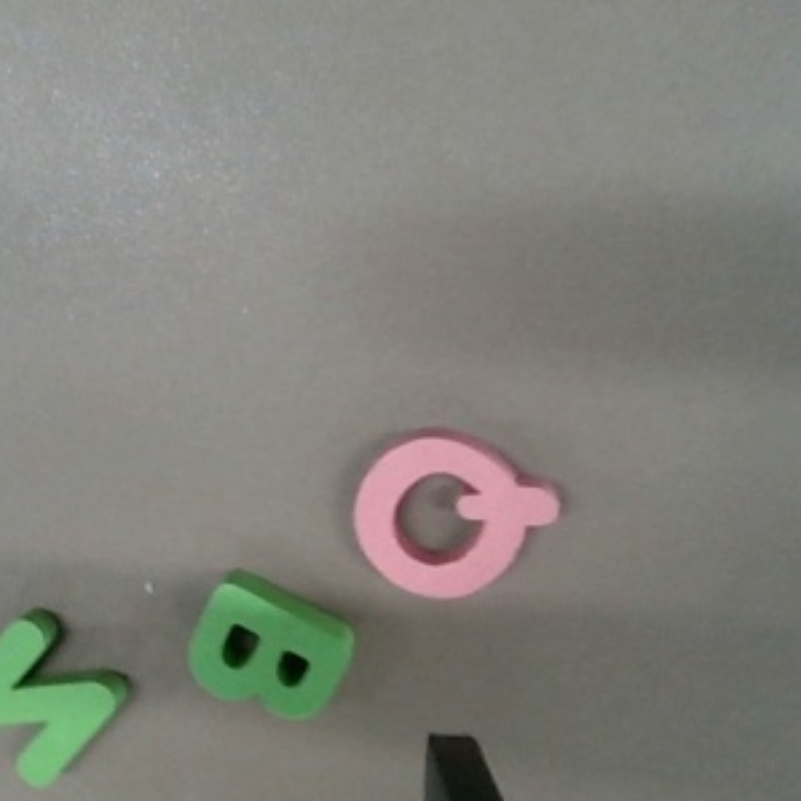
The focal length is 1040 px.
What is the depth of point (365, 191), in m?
0.203
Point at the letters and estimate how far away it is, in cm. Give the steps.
Position in the image: (269, 649)
Endpoints: (201, 619), (338, 687)
Size in the image = √((338 − 201)² + (687 − 619)²) = 153 px
Actual size ≈ 3.2 cm
Distance from the camera = focal length × actual size / size in the image = 1040 × 3.2 / 153 = 21.8 cm
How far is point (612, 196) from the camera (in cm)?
19.5
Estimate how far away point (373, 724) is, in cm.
22.4
